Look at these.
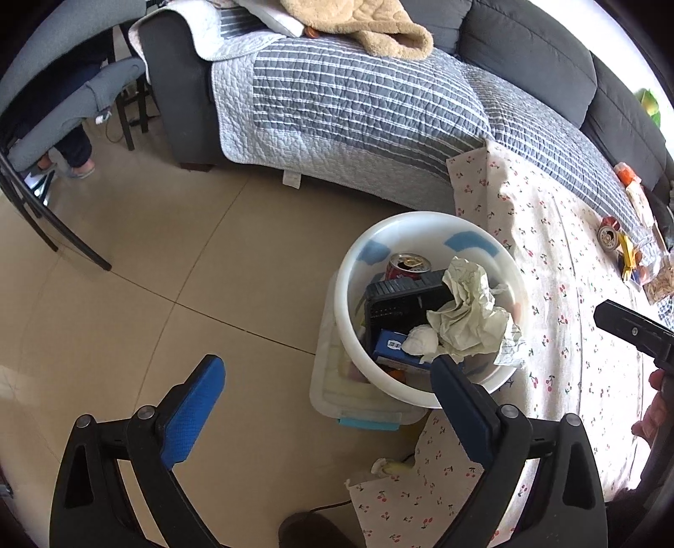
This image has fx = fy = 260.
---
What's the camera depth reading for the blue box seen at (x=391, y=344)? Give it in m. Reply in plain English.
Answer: The camera is 0.226 m from the blue box seen at (x=391, y=344).
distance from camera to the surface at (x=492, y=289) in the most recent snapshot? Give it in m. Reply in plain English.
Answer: The depth is 0.217 m.
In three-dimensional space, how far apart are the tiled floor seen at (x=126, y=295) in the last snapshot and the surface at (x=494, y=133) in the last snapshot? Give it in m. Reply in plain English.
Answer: Approximately 0.835 m.
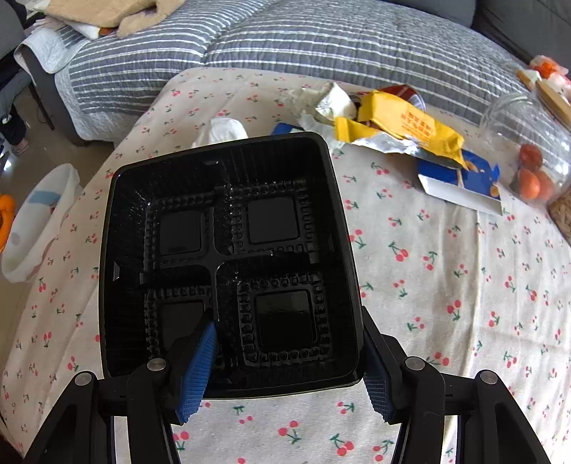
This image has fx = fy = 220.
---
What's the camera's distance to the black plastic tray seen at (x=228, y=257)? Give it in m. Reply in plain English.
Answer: 0.119 m from the camera.
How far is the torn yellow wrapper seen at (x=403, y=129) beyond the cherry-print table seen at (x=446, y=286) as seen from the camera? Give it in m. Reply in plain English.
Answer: 0.027 m farther.
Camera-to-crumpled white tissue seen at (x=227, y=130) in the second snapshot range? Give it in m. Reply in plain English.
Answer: The crumpled white tissue seen at (x=227, y=130) in the second snapshot sits about 0.205 m away.
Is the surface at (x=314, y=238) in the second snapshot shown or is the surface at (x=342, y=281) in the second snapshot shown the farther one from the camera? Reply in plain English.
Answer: The surface at (x=314, y=238) in the second snapshot shown is deeper.
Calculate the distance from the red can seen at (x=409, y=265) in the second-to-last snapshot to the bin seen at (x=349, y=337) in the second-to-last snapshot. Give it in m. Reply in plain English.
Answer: roughly 0.116 m
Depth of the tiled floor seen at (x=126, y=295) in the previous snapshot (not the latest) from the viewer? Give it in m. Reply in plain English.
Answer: Estimated at 0.470 m.
